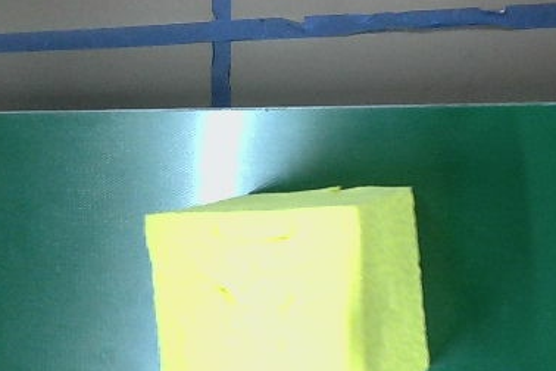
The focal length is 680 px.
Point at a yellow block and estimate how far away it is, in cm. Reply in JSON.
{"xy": [290, 292], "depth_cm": 17.5}
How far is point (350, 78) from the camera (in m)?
0.30
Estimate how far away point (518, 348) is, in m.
0.21
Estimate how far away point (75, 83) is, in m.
0.34
